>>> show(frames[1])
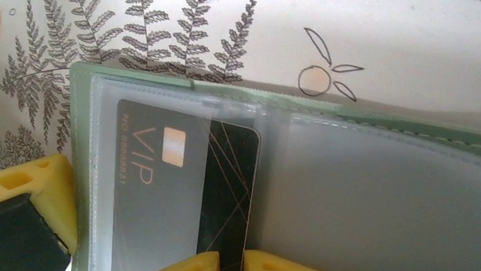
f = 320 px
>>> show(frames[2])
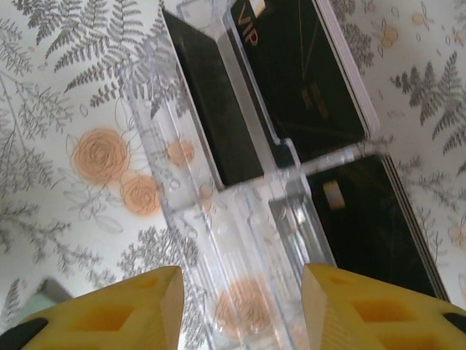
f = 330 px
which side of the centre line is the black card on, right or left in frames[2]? Right
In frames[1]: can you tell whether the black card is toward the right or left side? Left
